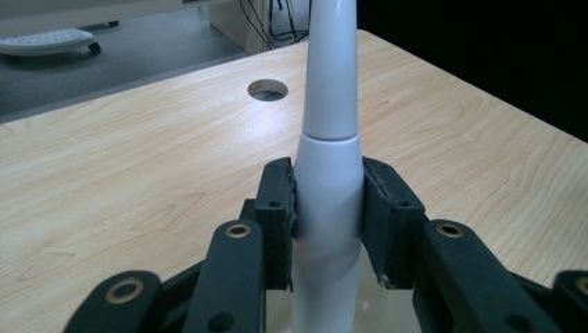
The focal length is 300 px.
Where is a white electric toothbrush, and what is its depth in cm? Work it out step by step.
Pixel: (327, 165)
Edge pixels: (294, 165), (362, 167)
Apparent size = sqrt((362 - 294)^2 + (167 - 165)^2) = 68 px
Real size: about 2.1 cm
Distance = focal length * real size / apparent size = 300 * 2.1 / 68 = 9.3 cm
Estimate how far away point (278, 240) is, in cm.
7.6
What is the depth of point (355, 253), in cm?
10.1
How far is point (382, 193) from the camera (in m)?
0.083
